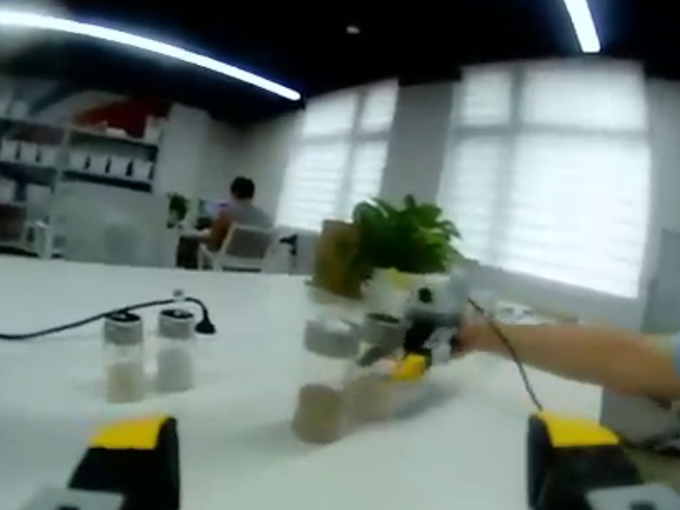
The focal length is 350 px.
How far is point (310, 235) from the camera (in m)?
4.018
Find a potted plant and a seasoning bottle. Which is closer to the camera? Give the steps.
Potted plant: at (402, 242), depth ≈ 105.4 cm
Seasoning bottle: at (332, 339), depth ≈ 31.4 cm
Compare the depths: 31.4 < 105.4
Answer: seasoning bottle
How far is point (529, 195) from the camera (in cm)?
234.0
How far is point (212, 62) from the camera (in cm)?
309.5
